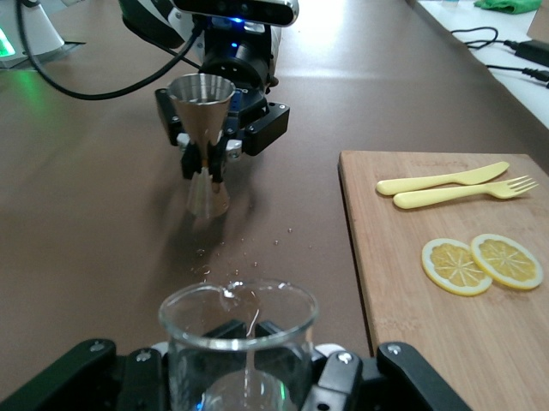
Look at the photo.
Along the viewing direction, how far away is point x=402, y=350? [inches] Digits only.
4.6
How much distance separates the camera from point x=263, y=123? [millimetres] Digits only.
290
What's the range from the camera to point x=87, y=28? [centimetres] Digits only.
92.0
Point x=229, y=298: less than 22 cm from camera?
yep
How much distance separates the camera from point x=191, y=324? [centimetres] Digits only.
12.8
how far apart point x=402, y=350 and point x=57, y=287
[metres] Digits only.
0.302
